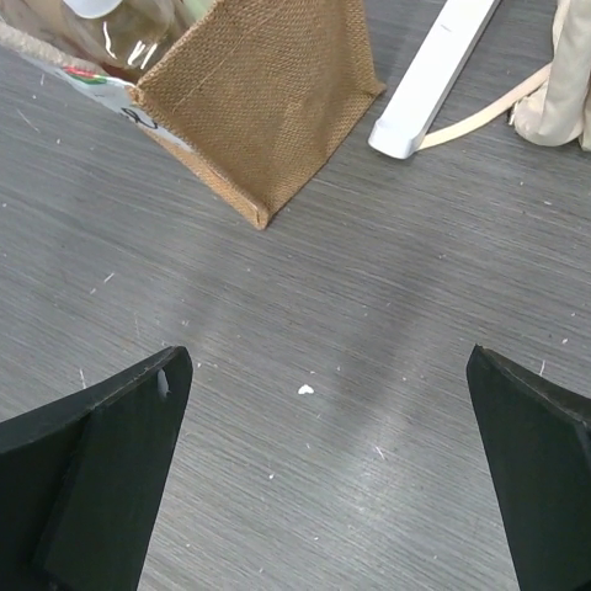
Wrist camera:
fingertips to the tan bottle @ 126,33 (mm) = 182
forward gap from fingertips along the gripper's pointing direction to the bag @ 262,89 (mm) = 177
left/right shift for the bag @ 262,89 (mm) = left by 37
